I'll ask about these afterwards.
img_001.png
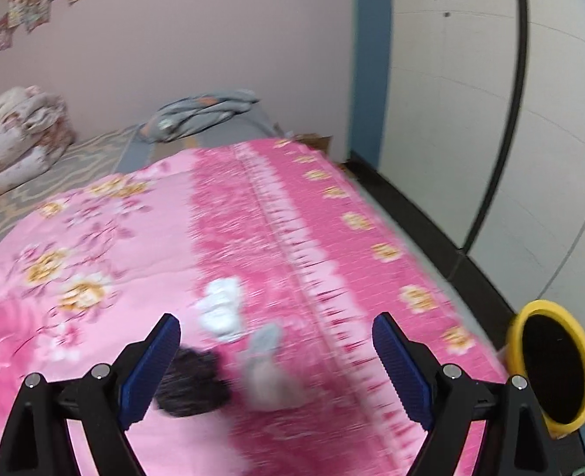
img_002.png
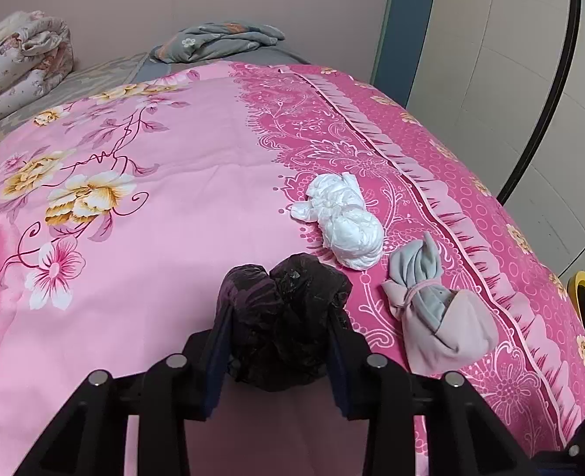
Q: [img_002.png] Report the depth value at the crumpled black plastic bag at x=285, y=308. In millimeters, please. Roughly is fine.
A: Roughly 107 mm from the viewpoint.
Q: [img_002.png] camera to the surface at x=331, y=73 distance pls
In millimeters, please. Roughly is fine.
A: Estimated at 591 mm.
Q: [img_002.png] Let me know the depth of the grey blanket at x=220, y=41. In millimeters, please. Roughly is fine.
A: I'd say 762 mm.
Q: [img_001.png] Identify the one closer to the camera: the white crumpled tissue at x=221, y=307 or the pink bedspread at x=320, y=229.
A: The white crumpled tissue is the nearer one.
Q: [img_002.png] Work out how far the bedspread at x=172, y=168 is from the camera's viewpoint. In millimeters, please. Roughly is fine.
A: I'd estimate 224 mm.
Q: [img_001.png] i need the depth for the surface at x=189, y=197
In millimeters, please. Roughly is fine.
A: It's 491 mm away.
